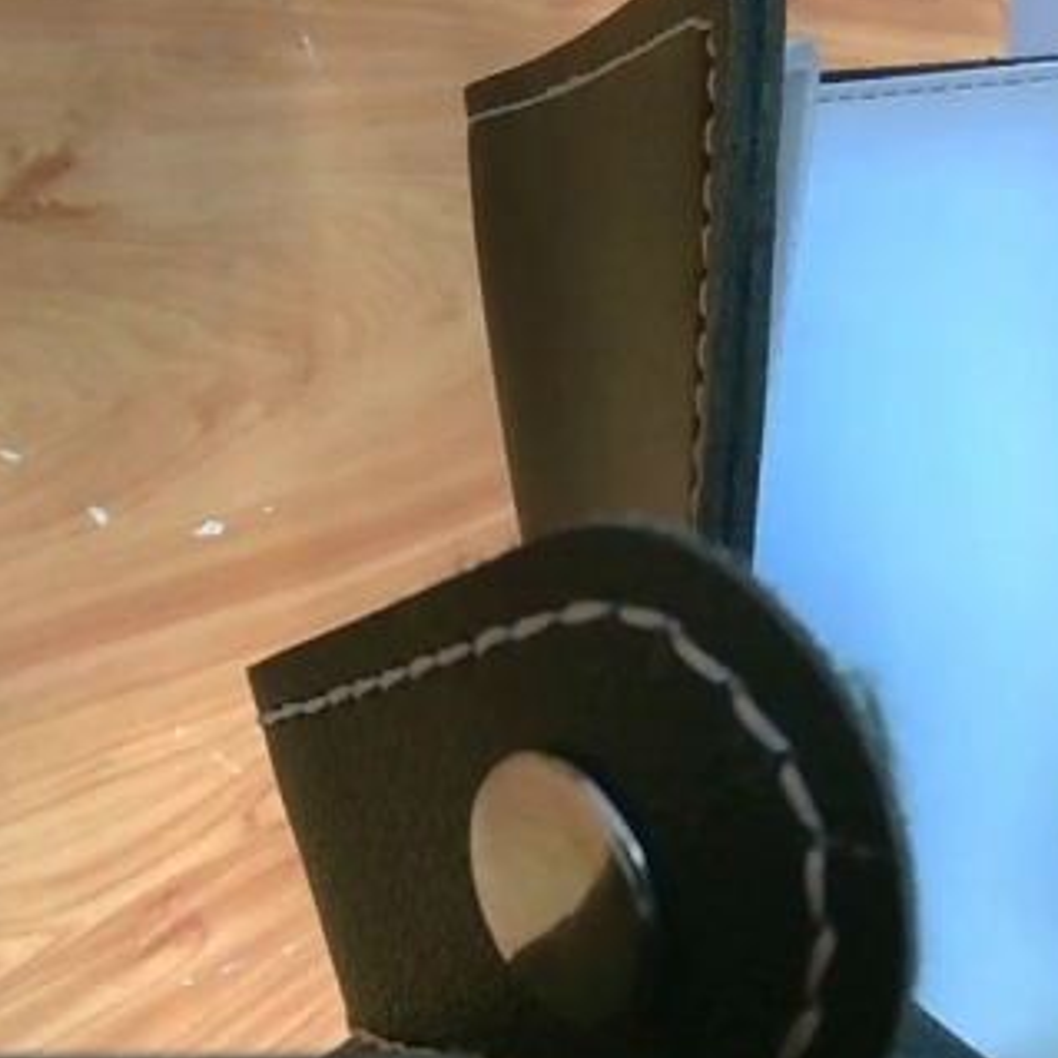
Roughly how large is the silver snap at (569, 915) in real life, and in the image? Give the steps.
Physical size ≈ 1.5 cm
Edge pixels: (533, 753), (593, 1022)
Size in pixels = √((593 - 533)² + (1022 - 753)²) = 276 px
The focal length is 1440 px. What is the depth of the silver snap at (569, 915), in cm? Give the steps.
Distance from the camera = focal length · physical size / size in pixels = 1440 · 1.5 / 276 = 7.8 cm
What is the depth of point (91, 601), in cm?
26.0
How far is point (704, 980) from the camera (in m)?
0.070
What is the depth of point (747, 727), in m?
0.064
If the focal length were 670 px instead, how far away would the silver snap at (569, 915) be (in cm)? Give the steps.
Distance from the camera = focal length · physical size / size in pixels = 670 · 1.5 / 276 = 3.6 cm
